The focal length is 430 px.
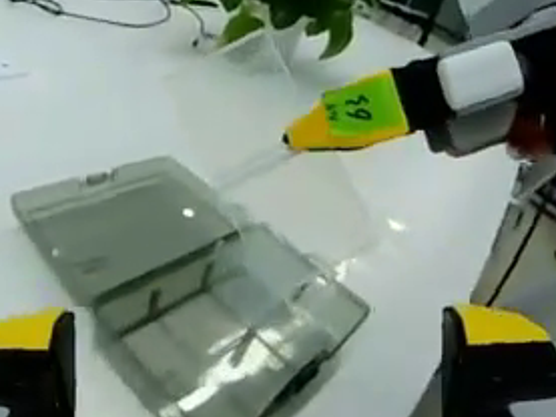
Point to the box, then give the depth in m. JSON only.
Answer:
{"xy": [195, 291], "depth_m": 0.316}

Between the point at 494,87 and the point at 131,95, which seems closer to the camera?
the point at 494,87

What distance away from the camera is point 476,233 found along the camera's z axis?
54.7cm

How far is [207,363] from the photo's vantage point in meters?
0.274

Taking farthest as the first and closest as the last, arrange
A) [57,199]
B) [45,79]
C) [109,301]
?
[45,79]
[57,199]
[109,301]

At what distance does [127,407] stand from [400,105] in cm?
22.5

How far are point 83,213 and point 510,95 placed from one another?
0.959ft

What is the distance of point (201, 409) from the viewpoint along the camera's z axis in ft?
0.802

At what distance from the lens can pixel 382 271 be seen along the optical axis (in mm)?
417

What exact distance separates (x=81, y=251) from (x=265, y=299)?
14.7cm

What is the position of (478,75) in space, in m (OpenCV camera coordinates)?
(0.076, -0.047, 0.141)

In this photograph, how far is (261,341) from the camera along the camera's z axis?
30.5cm

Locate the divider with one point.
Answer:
[296, 197]

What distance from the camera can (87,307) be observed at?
232 millimetres

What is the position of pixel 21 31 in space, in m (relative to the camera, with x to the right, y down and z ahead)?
(-0.416, -0.269, 0.545)

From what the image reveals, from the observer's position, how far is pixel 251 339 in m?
0.303

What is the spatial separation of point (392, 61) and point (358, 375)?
3.676 ft

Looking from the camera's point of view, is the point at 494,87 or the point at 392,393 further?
the point at 392,393

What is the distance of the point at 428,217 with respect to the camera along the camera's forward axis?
21.12 inches
